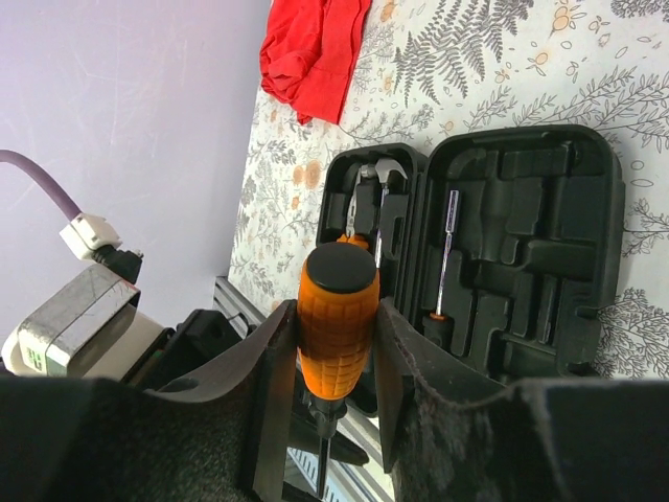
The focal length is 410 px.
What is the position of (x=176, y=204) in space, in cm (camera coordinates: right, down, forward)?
(-29.9, -9.5, 75.2)

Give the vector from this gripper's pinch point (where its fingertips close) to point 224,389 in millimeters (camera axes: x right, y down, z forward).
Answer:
(-18, 4, -81)

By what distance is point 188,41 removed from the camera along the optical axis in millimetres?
690

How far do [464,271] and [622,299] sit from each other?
10.3 cm

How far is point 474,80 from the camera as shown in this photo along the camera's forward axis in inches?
13.38

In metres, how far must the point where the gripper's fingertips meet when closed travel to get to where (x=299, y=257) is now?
0.420

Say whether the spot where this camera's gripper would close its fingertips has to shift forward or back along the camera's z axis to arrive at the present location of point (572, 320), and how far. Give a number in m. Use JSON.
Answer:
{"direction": "forward", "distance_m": 0.086}

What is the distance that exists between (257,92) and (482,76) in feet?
1.589

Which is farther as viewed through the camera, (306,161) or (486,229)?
(306,161)

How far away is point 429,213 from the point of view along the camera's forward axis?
1.106 feet

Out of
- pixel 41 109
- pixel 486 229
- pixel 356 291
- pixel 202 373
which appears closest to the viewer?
pixel 202 373

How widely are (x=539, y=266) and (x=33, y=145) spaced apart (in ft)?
2.334

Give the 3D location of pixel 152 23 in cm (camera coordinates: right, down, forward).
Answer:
(-30.1, -37.6, 65.5)

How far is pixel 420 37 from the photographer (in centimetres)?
39.4

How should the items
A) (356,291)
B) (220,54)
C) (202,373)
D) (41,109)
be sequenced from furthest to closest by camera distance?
(220,54)
(41,109)
(356,291)
(202,373)

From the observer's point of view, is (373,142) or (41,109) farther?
(41,109)

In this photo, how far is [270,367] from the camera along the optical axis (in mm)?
86

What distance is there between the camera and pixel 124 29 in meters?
0.638

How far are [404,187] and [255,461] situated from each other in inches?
13.37

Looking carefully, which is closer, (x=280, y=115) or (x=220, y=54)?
(x=280, y=115)

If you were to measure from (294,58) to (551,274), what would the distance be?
0.424 meters

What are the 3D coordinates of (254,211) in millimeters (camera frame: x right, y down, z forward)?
(-143, -75, 701)

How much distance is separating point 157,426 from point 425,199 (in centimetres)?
31.9

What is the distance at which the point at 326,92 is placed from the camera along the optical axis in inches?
20.10

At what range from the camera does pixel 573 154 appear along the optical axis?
0.859 feet

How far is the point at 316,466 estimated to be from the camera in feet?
1.621

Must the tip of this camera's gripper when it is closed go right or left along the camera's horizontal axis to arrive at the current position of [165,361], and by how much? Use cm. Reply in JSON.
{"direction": "left", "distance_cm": 8.8}
